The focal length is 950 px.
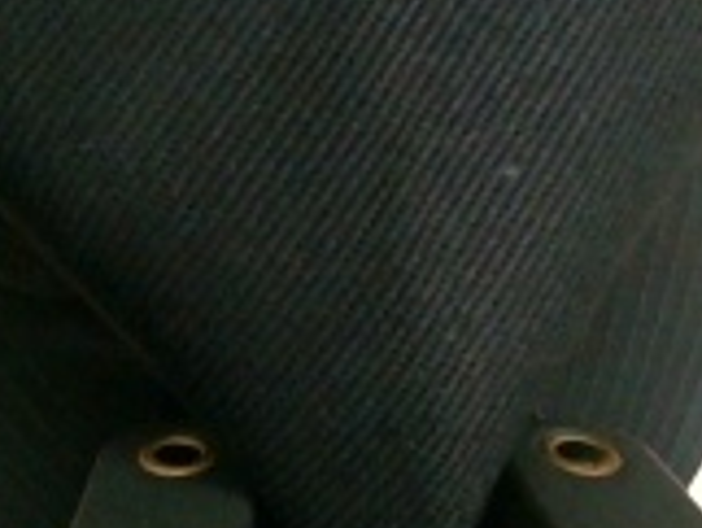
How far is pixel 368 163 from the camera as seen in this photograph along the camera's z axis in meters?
0.07

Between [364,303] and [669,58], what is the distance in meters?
0.03

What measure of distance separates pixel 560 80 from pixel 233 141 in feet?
0.09

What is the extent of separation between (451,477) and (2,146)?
45 mm

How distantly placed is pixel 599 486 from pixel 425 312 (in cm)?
2.1

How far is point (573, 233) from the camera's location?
8.0 centimetres

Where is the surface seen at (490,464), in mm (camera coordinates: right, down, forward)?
(11, 16, 79)

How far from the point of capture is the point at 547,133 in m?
0.08

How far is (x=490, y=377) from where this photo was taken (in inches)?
3.06

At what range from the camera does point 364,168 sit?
2.89 inches

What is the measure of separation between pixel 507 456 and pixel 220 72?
0.04 m

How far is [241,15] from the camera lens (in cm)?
7.3

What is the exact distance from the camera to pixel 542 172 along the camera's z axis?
0.08 m

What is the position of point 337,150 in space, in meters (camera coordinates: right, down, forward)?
(-0.001, -0.009, 0.073)

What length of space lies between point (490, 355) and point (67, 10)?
0.04 m

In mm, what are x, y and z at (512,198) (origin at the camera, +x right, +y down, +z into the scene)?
(12, -5, 77)

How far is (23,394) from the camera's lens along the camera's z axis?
121 millimetres

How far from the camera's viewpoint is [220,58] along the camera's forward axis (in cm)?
7.3
